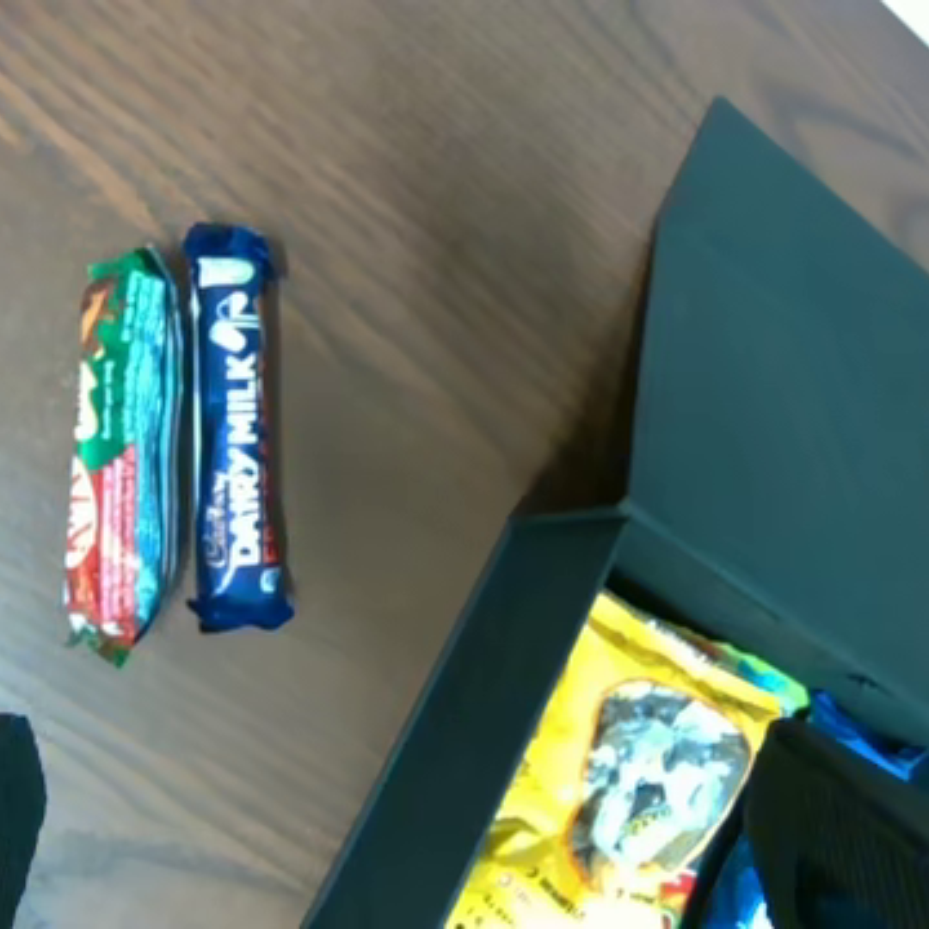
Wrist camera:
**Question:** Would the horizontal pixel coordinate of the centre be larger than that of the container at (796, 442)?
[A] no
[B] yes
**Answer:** A

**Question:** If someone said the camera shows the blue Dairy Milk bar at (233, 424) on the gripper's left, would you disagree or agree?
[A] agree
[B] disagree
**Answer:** A

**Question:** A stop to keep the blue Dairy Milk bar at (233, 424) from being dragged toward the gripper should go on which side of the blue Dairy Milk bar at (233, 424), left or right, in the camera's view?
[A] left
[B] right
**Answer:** B

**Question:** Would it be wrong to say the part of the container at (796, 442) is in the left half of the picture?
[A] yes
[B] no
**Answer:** A

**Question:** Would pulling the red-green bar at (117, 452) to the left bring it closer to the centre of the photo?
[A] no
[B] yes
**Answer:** A

